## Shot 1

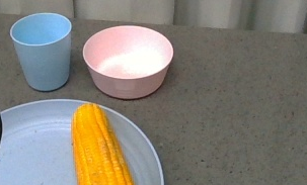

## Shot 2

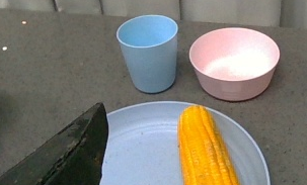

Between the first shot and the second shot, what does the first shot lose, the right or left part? left
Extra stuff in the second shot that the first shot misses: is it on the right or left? left
